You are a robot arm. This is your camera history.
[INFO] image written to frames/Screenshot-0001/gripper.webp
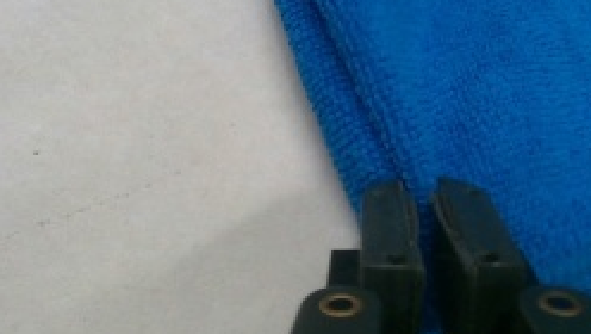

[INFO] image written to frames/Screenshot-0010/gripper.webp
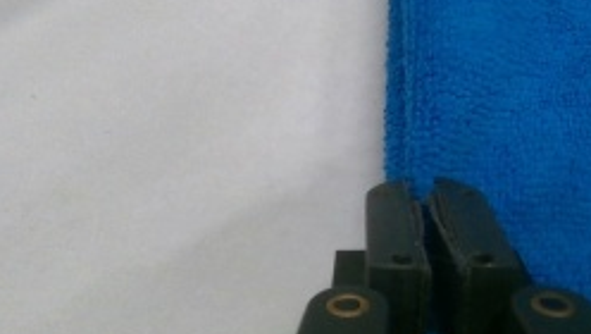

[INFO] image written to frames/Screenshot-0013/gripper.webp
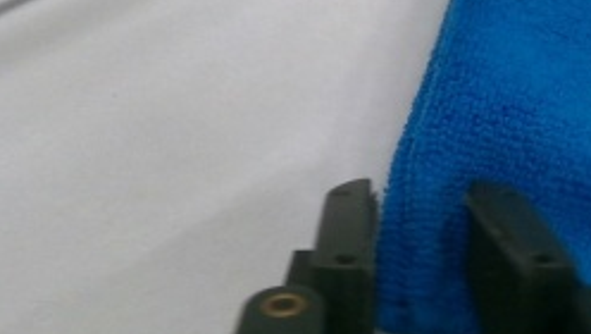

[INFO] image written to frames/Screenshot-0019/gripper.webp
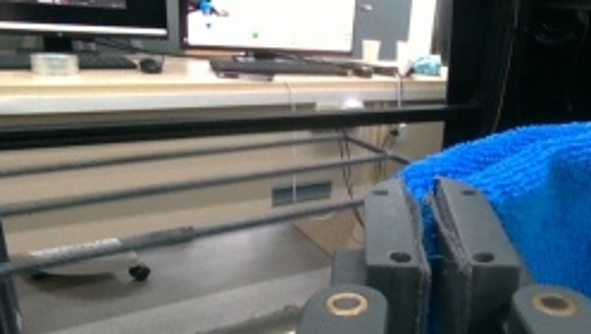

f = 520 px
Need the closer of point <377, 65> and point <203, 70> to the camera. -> point <203, 70>
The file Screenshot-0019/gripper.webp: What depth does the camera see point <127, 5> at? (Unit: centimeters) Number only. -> 166.7
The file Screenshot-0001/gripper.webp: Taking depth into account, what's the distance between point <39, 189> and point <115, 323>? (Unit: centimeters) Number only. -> 3.3
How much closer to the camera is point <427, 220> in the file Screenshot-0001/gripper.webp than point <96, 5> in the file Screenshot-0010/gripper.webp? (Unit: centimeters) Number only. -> 5.5
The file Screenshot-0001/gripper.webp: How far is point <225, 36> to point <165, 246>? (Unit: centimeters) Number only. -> 5.5
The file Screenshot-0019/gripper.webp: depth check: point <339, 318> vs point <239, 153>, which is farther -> point <239, 153>
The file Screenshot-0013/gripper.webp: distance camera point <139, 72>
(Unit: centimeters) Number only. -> 14.2
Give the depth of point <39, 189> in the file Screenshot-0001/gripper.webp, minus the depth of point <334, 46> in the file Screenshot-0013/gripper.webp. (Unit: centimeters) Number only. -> -3.3
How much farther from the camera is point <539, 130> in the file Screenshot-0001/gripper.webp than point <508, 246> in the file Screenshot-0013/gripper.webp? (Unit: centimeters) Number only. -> 3.2
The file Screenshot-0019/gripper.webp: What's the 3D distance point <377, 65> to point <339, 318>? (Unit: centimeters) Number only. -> 195.8
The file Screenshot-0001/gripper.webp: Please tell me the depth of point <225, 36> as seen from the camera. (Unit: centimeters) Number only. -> 13.4
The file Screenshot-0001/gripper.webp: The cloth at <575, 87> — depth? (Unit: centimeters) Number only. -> 11.5
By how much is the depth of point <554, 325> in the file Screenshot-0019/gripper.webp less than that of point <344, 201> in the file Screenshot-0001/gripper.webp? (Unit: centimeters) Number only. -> 5.4
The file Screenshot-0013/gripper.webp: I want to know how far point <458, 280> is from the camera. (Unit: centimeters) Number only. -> 9.3
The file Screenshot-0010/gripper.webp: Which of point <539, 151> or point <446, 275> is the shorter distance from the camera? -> point <446, 275>
